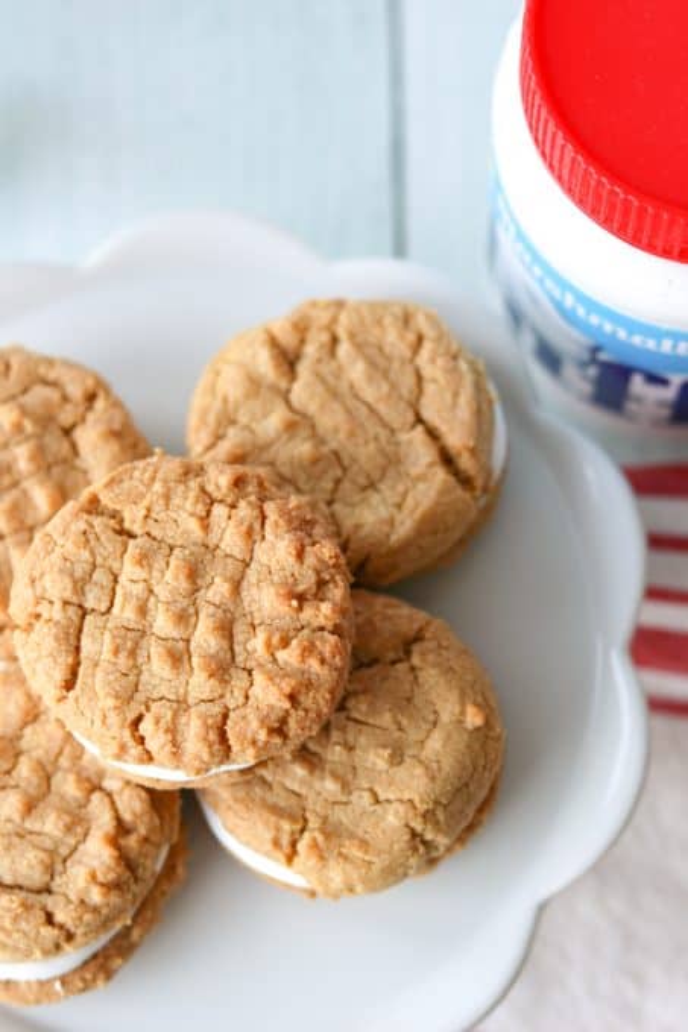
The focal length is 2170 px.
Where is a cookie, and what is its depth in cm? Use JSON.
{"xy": [187, 618], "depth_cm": 40.1}
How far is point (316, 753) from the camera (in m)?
0.42
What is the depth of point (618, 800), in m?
0.45
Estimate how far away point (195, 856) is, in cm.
44.5
